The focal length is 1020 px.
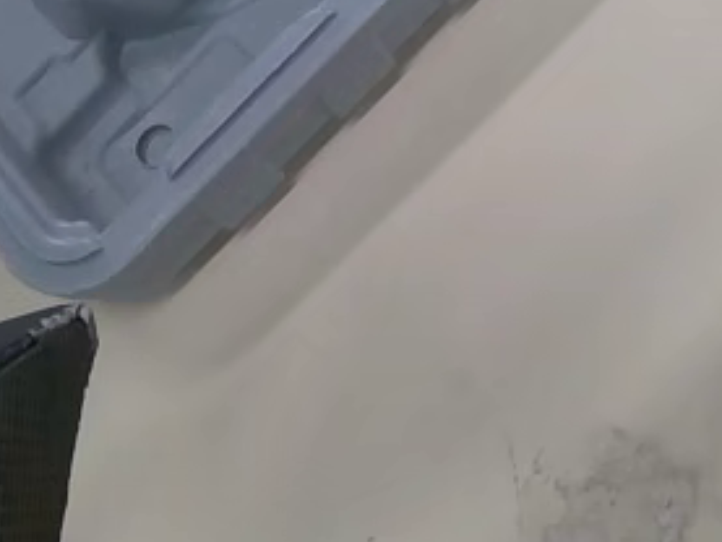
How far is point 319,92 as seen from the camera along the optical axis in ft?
0.513

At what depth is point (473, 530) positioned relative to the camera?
151 millimetres

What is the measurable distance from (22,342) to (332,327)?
80 millimetres

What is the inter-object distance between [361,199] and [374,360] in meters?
0.026

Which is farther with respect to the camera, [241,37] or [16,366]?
[241,37]

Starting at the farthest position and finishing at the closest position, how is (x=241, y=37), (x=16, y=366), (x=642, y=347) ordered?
(x=241, y=37), (x=642, y=347), (x=16, y=366)

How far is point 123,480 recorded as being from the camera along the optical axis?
0.169 m

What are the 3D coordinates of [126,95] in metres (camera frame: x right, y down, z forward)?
(-0.040, -0.030, 0.175)

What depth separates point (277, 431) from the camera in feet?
0.533

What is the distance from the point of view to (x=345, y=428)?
0.159m

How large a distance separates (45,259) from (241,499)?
0.048 m

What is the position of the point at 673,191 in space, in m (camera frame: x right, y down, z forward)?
(0.046, -0.012, 0.152)

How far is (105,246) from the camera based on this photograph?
0.514 ft

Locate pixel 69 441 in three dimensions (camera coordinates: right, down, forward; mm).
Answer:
(-27, 16, 95)

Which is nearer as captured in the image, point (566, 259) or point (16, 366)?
point (16, 366)

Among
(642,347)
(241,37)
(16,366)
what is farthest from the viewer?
(241,37)

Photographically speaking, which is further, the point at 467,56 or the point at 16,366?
the point at 467,56

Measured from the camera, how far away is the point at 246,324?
16.8 cm

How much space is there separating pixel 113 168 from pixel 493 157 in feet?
0.208

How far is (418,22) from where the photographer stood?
16.2cm

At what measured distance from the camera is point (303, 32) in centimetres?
15.2

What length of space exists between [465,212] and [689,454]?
49mm
